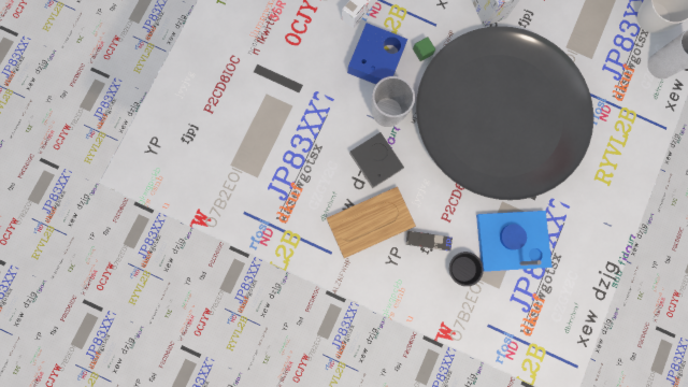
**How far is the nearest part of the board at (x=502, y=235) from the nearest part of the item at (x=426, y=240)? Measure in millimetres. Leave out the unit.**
43

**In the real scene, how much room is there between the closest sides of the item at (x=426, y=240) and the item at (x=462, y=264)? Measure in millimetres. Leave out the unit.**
9

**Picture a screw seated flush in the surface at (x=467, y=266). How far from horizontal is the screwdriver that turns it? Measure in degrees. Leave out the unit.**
89

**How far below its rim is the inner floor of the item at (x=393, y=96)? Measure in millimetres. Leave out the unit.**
71

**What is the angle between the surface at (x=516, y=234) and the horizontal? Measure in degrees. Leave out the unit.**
0

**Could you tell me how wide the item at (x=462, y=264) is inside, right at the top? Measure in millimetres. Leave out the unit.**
45

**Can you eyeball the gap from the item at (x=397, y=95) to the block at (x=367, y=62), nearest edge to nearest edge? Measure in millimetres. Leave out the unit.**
9

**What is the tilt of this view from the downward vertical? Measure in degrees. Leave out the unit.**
9

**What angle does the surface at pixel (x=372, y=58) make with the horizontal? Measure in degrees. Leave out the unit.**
0

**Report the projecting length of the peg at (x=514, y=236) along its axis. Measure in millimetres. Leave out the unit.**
10

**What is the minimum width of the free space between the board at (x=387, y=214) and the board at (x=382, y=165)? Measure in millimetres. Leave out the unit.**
13

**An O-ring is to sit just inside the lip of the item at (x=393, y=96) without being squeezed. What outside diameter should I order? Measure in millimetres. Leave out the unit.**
54

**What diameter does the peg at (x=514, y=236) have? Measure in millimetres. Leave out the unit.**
37

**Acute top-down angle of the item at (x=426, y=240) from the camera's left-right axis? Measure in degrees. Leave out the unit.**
8

